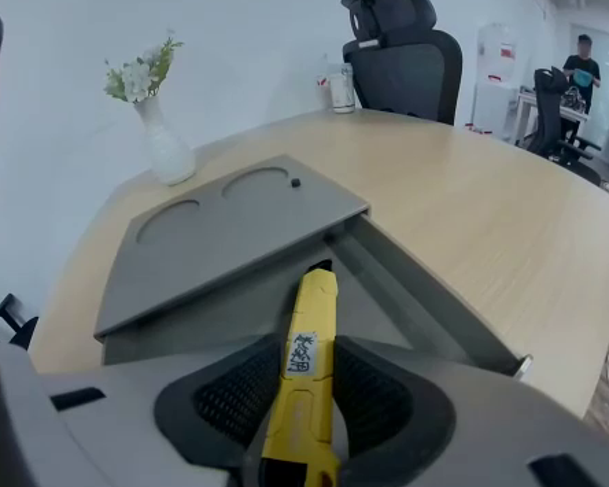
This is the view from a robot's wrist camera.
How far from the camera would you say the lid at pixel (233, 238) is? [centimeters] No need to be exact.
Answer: 16
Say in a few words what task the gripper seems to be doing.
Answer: Moving a yellow tool at an open grey drawer
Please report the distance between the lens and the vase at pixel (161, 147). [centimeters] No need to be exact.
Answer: 37
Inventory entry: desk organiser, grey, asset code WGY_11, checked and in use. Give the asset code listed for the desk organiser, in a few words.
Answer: WGY_11
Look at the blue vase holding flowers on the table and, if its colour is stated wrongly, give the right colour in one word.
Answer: White
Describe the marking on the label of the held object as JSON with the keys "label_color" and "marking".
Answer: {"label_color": "white", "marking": "black scribble-like marks"}
